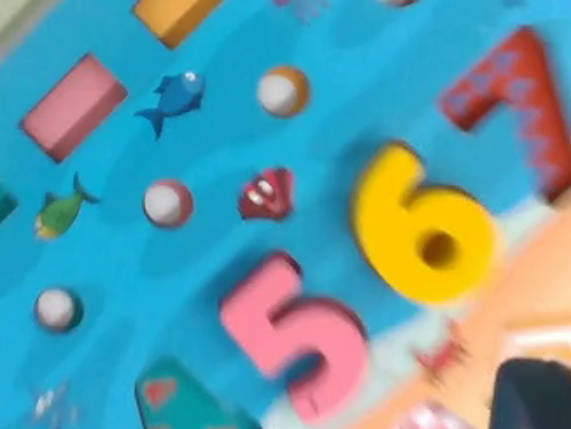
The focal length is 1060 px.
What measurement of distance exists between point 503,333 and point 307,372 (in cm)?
5.3

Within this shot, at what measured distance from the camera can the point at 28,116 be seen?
285 mm

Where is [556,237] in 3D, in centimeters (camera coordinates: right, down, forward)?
(6.9, 0.6, 28.4)

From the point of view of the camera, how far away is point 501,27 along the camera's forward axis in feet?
0.919

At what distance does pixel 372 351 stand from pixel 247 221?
0.048m

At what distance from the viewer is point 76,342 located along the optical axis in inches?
11.58

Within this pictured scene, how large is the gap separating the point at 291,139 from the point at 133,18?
2.10 inches

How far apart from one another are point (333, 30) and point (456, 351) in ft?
0.295

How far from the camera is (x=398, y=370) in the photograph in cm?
29.0

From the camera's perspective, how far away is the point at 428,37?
0.280 m

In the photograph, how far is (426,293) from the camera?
28.1 cm

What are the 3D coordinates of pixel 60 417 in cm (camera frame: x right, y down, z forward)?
(-6.3, 5.7, 29.7)

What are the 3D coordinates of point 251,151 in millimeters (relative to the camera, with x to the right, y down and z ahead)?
(-9, -17, 286)

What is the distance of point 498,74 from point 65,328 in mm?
135

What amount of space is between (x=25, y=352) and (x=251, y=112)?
92 millimetres

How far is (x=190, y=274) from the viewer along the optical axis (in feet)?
0.955

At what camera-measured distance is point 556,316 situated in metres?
0.284

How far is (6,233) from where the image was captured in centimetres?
28.9
